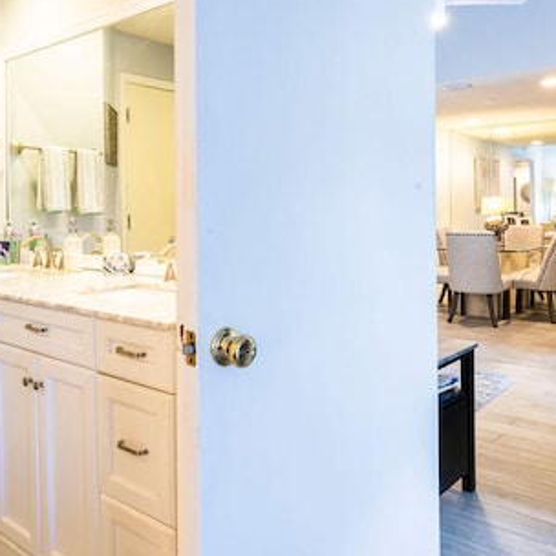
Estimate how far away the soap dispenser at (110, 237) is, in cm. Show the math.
Edges: (110, 217), (110, 256)
Physical span ≈ 17.5 cm
Span in pixels = 256 - 217 = 39 px
Focal length ≈ 540 px
Distance from the camera = focal length · physical span / span in pixels = 540 · 17.5 / 39 = 242.3 cm
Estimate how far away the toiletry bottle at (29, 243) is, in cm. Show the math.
Edges: (33, 220), (24, 264)
Physical span ≈ 23.6 cm
Span in pixels = √((33 - 24)² + (264 - 220)²) = 45 px
Distance from the camera = focal length · physical span / span in pixels = 540 · 23.6 / 45 = 283.2 cm
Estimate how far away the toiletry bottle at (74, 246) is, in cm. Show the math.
Edges: (72, 216), (72, 270)
Physical span ≈ 25.5 cm
Span in pixels = 270 - 216 = 54 px
Distance from the camera = focal length · physical span / span in pixels = 540 · 25.5 / 54 = 255.0 cm
